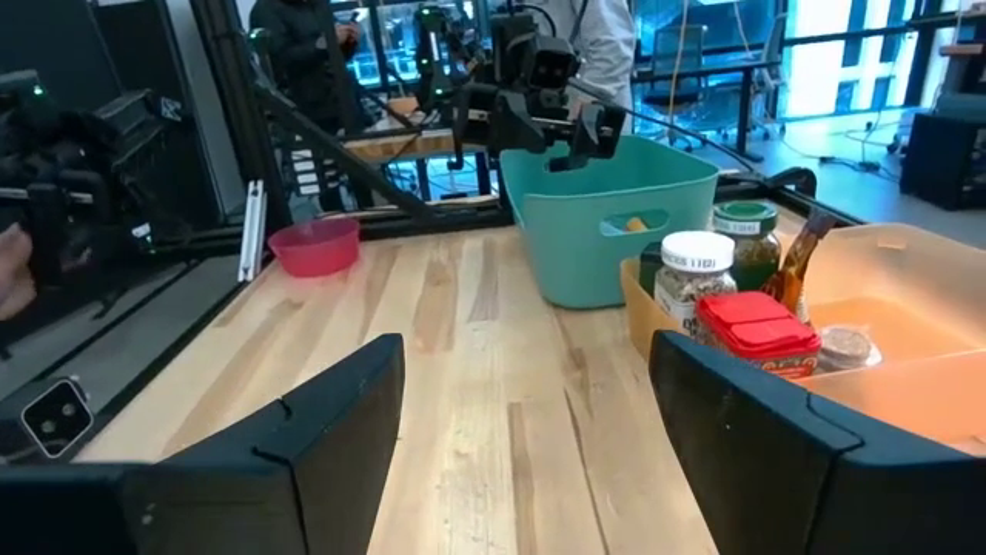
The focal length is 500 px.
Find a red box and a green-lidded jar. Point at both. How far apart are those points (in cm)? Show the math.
Red box: pixel (751, 326), depth ≈ 27.7 cm
Green-lidded jar: pixel (744, 218), depth ≈ 36.6 cm
Offset across the image ≈ 8.1 cm
Depth offset = 36.6 - 27.7 = 8.9 cm
Total distance = √(offset across the image² + depth offset²) = √(8.1² + 8.9²) = 12.0 cm
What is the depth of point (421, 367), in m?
0.425
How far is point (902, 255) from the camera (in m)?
0.428
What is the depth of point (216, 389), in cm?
42.7
